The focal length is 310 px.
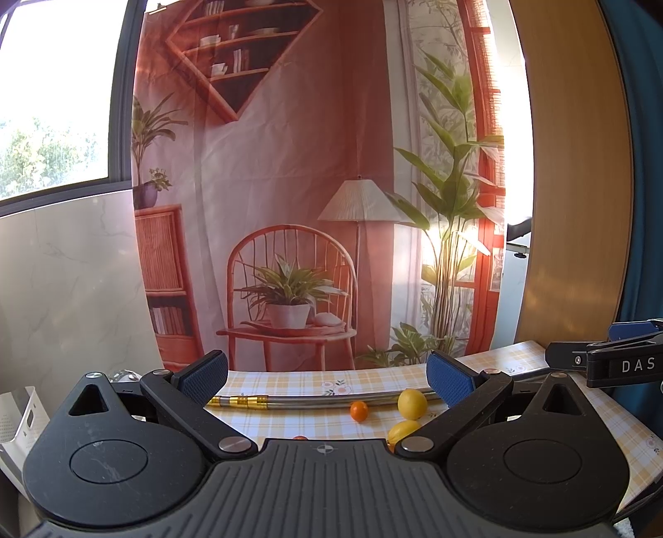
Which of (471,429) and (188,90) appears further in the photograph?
(188,90)

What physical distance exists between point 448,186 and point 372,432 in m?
0.715

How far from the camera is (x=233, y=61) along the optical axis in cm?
75.1

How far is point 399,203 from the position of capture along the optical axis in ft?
2.873

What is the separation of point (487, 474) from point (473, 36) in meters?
1.163

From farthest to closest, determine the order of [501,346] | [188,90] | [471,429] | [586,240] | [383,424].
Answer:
[501,346]
[188,90]
[586,240]
[383,424]
[471,429]

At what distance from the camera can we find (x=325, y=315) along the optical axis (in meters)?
0.986

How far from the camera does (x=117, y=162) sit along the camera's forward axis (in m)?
1.054

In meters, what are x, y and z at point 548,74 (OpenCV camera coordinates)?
(0.625, -0.576, 0.550)

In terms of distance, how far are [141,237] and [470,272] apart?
109.3 cm

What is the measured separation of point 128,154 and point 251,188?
2.329 ft

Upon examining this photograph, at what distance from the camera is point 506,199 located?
2.804ft

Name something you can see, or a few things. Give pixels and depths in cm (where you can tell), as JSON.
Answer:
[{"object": "white bin", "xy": [20, 418]}, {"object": "lemon", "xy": [412, 404], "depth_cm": 51.7}]

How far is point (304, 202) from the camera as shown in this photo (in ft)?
2.885

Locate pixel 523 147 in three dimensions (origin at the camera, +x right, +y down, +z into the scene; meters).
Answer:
(0.664, -0.448, 0.820)

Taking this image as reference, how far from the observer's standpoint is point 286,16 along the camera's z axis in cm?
70.1

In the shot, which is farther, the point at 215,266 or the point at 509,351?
the point at 215,266

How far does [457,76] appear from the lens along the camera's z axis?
0.751m
